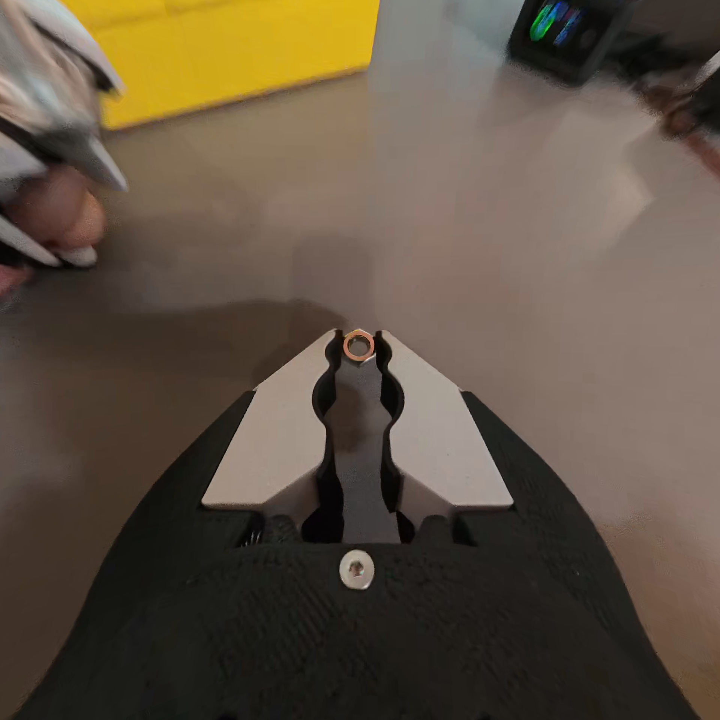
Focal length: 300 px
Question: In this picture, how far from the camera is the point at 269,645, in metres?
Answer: 0.042 m

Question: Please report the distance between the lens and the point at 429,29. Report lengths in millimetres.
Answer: 270 mm

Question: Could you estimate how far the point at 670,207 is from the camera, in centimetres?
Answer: 22.1 cm

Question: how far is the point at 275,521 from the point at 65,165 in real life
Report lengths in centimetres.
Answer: 16.5 cm

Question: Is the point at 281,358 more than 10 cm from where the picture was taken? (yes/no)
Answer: yes

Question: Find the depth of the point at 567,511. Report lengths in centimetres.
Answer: 6.2 cm

